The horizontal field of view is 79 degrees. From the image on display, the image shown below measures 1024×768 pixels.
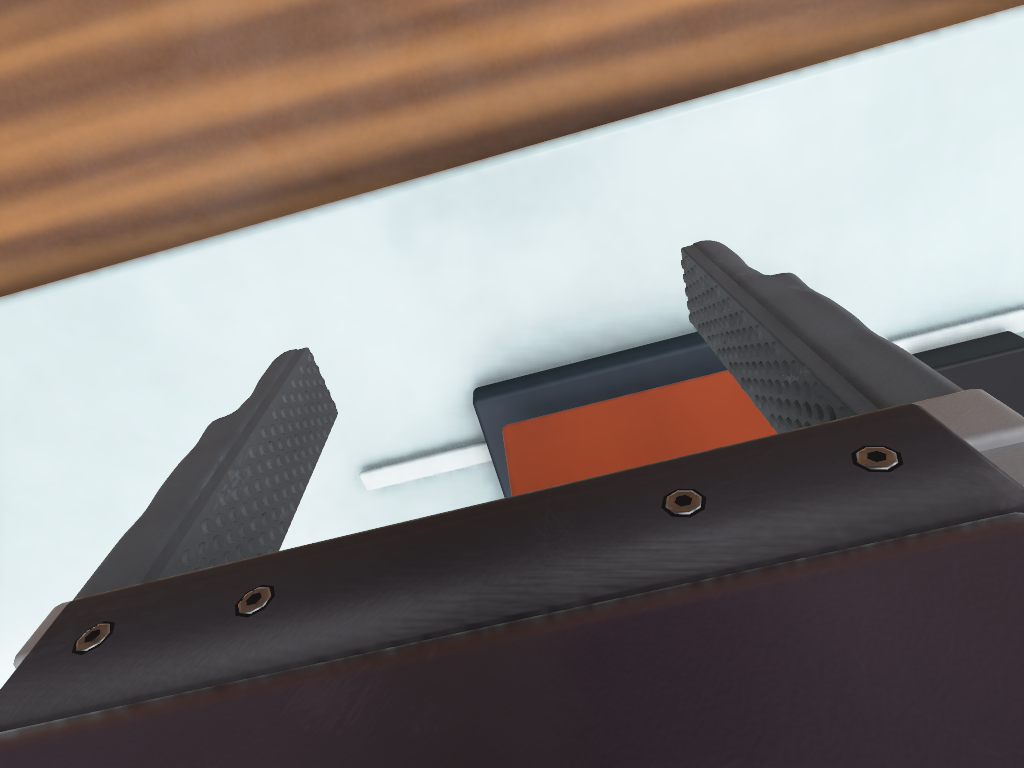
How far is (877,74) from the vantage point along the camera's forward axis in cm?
25.0

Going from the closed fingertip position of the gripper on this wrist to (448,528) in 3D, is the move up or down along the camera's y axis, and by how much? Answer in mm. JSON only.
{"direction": "down", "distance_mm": 32}

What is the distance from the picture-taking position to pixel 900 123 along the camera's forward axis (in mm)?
258

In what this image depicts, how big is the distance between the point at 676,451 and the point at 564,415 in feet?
0.167

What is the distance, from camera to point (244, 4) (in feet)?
0.835

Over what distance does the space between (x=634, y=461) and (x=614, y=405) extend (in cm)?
3.0

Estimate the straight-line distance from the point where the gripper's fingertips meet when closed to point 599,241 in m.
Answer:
0.111

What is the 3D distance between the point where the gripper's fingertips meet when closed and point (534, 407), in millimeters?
115

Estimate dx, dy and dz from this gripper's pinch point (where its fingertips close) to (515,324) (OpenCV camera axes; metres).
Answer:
(0.005, -0.013, 0.107)

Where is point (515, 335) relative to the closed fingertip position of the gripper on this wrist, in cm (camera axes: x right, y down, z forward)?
(0.5, -0.8, 11.0)

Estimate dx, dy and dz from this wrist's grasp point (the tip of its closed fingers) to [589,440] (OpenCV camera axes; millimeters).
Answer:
(36, 38, 76)

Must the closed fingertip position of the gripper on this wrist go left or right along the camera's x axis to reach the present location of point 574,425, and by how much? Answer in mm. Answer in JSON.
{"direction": "right", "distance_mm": 30}

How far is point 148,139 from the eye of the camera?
27.6 cm

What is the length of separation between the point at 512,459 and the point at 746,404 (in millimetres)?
99

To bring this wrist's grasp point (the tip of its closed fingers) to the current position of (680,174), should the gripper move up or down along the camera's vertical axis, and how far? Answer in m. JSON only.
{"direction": "up", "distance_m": 0.074}

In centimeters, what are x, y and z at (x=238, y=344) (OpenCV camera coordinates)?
(-12.8, -1.9, 29.2)

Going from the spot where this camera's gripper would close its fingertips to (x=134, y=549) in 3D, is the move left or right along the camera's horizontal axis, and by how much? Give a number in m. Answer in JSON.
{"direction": "left", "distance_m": 0.063}

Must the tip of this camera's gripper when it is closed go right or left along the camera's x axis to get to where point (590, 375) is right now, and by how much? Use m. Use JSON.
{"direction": "right", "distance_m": 0.040}

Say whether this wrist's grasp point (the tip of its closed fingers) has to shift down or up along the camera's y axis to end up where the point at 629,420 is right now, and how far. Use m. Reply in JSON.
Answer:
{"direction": "down", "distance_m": 0.030}

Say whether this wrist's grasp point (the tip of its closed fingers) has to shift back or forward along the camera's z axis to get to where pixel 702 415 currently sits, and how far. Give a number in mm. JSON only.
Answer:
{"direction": "forward", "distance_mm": 71}
